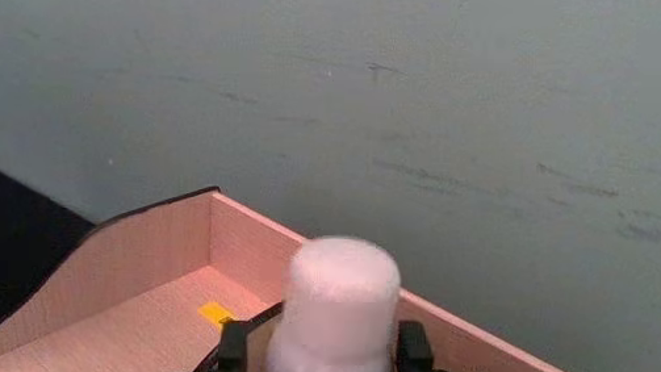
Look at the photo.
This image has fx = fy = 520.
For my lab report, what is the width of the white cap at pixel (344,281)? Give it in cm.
3.5
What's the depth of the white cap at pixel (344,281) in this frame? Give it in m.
0.155
